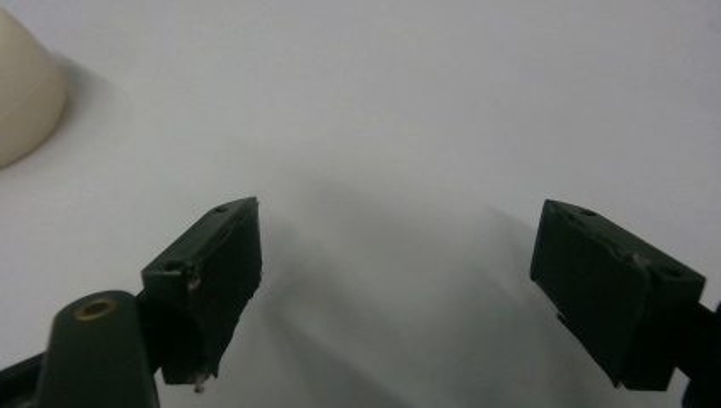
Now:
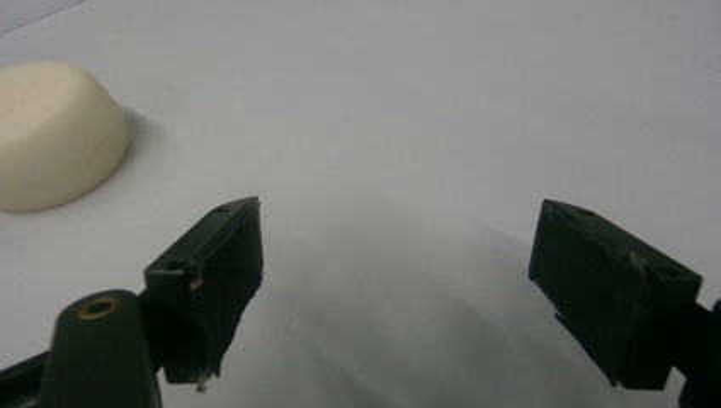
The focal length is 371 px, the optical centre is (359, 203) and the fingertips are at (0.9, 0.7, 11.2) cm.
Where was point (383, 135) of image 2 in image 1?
[369, 97]
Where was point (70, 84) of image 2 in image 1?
out of view
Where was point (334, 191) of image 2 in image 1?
[317, 162]
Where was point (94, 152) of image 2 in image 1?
[20, 109]
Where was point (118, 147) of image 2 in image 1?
[53, 104]
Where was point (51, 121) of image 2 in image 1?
out of view
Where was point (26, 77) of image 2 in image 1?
out of view
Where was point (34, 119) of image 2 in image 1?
out of view
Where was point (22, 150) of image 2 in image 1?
out of view
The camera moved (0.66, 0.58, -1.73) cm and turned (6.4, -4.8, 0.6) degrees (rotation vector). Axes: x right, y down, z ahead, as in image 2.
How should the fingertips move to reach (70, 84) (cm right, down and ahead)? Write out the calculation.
In image 1: out of view, so can't triangulate
Estimated depth ≈ 15.1 cm
Right of the camera = (x - centre x) * depth / focal length = (70 - 359) * 15.1 / 371 = -11.8 cm
Down from the camera = (y - centre y) * depth / focal length = (84 - 203) * 15.1 / 371 = -4.8 cm
From the fingertips = (right, down, depth) - fingertips = (-11.8, -4.8, 15.1) - (0.9, 0.7, 11.2) = (-12.7, -5.5, 3.9) cm
Between the fingers? no
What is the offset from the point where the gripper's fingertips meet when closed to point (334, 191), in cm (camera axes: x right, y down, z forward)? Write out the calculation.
In image 1: (317, 162)
Lens distortion: small
Corrected for the turn = (317, 162) rotated by (-6.4, 4.8, -0.6) degrees = (348, 204)
Parallax in x = 348 - 334 = 14 px
Pixels from centre = 348 - 359 = -11 px
Depth = (focal length * move right - pixels from centre * move ahead) / parallax = (371 * 0.66 - (-11) * (-1.73)) / 14 = (244.86 - 19.03) / 14 = 225.83 / 14 = 16.1 cm
Right of the camera = (x - centre x) * depth / focal length = (334 - 359) * 16.1 / 371 = -1.1 cm
Down from the camera = (y - centre y) * depth / focal length = (191 - 203) * 16.1 / 371 = -0.5 cm
From the fingertips = (right, down, depth) - fingertips = (-1.1, -0.5, 16.1) - (0.9, 0.7, 11.2) = (-2.0, -1.2, 4.9) cm
Between the fingers? no
